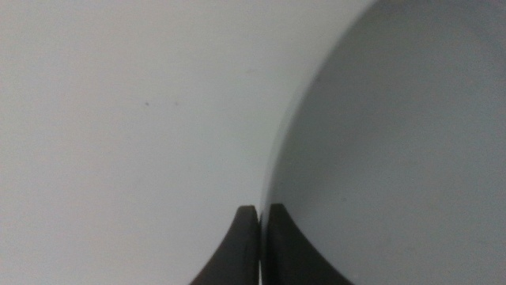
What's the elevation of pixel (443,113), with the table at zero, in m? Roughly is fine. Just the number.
0.05
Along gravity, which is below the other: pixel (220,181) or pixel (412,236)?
pixel (220,181)
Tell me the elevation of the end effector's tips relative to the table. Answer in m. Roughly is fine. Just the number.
0.07
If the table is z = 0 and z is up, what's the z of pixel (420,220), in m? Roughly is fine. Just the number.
0.05
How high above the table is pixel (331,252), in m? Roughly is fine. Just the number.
0.05
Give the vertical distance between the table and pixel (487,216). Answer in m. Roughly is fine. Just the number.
0.04
